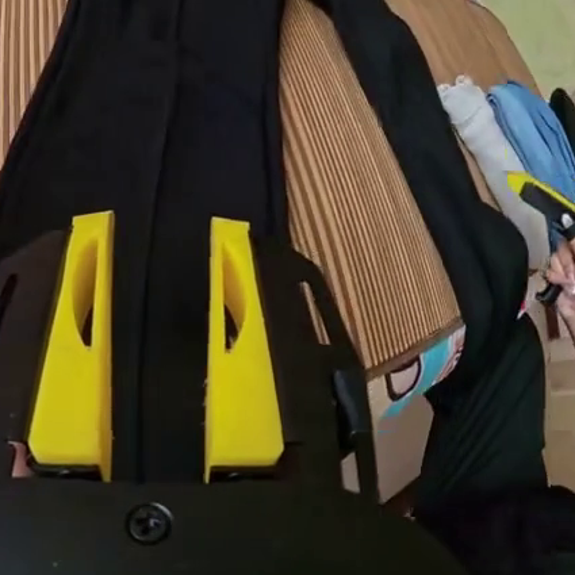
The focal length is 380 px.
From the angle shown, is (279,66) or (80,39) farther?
(279,66)

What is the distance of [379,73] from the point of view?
440mm

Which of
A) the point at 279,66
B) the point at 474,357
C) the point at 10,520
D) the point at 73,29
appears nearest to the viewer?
the point at 10,520

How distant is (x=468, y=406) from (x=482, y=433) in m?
0.055

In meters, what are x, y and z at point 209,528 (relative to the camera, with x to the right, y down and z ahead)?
(-0.009, 0.036, 0.051)

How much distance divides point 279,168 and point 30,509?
0.310 m

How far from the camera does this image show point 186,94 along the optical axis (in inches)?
10.98

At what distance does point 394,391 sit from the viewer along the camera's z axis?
0.396m

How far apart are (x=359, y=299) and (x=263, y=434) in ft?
0.996

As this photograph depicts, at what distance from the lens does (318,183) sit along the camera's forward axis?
0.366m

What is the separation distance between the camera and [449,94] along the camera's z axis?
581 millimetres

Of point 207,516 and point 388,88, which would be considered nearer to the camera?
point 207,516

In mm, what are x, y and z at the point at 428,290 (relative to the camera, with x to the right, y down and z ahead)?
(165, 6, 446)

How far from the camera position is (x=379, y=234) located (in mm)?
407

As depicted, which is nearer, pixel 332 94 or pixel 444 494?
pixel 332 94

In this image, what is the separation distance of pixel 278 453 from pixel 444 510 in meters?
0.669

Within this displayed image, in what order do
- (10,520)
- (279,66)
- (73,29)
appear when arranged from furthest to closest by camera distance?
(279,66), (73,29), (10,520)

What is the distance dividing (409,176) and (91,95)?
1.238 ft

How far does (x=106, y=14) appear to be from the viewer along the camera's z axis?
245mm

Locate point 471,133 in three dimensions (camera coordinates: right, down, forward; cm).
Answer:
(32.7, -24.1, 59.8)

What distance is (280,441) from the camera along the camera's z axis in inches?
2.83

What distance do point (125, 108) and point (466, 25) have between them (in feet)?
3.639

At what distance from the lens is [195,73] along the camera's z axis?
0.288m
